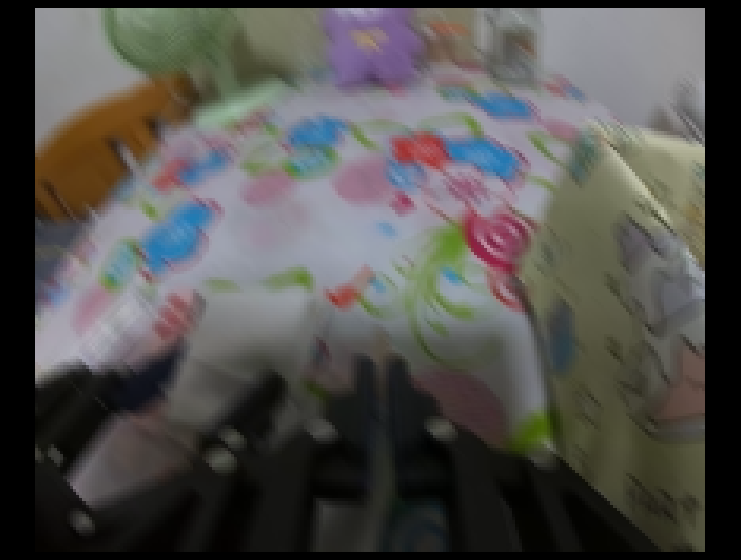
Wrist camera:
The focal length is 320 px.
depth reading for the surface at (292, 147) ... 304 millimeters
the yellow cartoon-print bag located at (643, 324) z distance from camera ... 56 millimeters
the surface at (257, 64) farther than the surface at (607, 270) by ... 415 millimeters
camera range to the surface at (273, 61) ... 486 millimeters
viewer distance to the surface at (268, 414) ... 114 millimeters
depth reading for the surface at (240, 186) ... 271 millimeters
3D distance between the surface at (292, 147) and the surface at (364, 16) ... 249 millimeters
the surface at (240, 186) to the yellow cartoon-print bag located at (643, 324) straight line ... 299 millimeters
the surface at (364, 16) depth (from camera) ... 342 millimeters
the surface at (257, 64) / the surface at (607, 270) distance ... 647 millimeters
